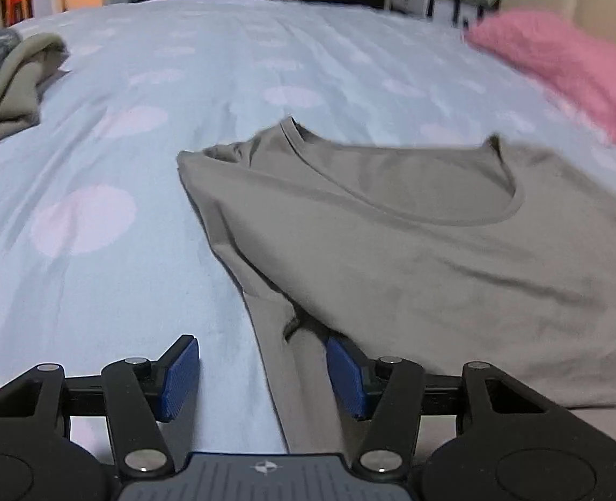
Distance of the pink pillow at (x=585, y=72) from the lens?
The distance between the lens and the pink pillow at (x=585, y=72) is 0.642 m.
Is the surface at (x=485, y=205) farther from the camera than the surface at (x=94, y=220), or is it the other way around?
Seen from the camera, of the surface at (x=485, y=205) and the surface at (x=94, y=220) the further one is the surface at (x=485, y=205).
How far does the camera sit from the surface at (x=36, y=111)?
The camera sees the surface at (x=36, y=111) at a depth of 0.310 m.
The surface at (x=51, y=313) is how far from the camera?
By my estimate, the surface at (x=51, y=313) is 0.167 m from the camera.
Is the surface at (x=210, y=158) located more distant from the camera compared to the surface at (x=457, y=307)?
Yes
How far away does the surface at (x=255, y=96) sit from the point where this was shot?
The surface at (x=255, y=96) sits 0.411 m from the camera.
